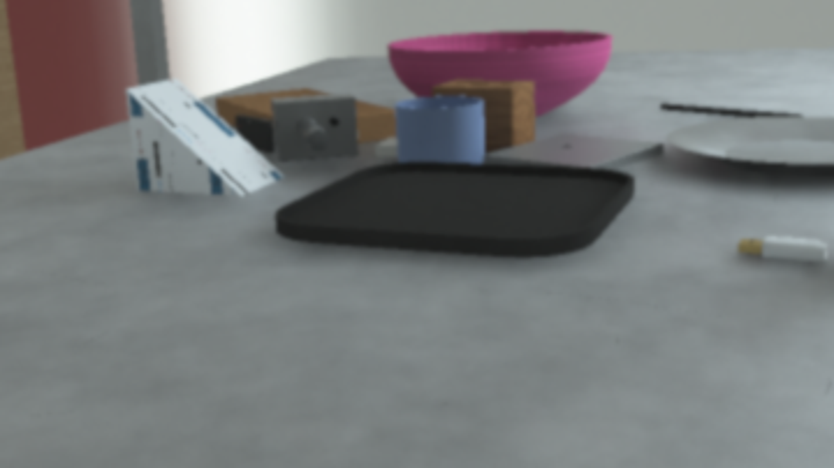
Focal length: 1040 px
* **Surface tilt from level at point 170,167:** 90 deg
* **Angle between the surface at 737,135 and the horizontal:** 15 deg
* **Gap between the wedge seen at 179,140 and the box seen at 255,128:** 0.08 m
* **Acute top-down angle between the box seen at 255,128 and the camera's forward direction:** 37 deg
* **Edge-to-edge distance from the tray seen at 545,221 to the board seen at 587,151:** 0.01 m
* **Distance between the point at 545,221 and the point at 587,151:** 0.19 m
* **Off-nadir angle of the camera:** 75 deg
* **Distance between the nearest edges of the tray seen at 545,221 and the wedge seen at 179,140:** 0.07 m
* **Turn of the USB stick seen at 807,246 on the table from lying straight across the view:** 26 deg
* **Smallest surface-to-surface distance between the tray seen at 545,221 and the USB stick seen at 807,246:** 0.07 m
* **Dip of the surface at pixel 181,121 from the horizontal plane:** 40 deg
